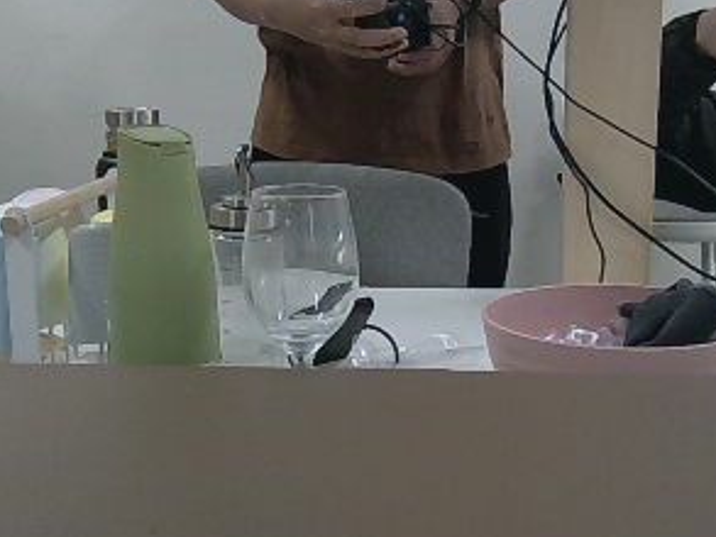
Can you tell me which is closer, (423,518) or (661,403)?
(423,518)

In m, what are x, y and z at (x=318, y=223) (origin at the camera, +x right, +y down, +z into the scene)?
(-0.024, -0.028, 0.725)

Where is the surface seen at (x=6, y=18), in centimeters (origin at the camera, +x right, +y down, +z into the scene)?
(-76.8, -54.6, 258.1)

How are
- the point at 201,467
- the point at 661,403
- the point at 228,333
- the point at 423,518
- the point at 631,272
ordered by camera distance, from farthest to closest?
the point at 631,272
the point at 228,333
the point at 661,403
the point at 201,467
the point at 423,518

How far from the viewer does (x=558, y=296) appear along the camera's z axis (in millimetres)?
894

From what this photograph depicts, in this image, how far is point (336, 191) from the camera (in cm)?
74.4

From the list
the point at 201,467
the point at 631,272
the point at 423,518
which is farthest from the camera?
the point at 631,272

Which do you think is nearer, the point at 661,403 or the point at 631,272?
the point at 661,403

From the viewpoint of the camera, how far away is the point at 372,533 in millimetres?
443

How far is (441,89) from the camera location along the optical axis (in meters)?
1.636

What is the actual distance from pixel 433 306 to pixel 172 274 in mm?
580

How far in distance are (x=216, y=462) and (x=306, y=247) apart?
23.0 cm

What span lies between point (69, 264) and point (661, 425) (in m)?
0.450

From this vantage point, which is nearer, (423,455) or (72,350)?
(423,455)

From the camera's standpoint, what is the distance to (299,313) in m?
0.735

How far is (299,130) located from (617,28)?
60.7 cm

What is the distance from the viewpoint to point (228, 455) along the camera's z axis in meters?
0.527

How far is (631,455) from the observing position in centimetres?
51.7

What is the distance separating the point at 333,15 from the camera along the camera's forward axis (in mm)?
1487

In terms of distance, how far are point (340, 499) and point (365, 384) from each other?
160mm

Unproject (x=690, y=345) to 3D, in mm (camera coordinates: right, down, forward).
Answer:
(221, 51, 742)

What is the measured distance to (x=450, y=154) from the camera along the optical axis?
165.8 centimetres

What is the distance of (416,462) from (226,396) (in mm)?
139
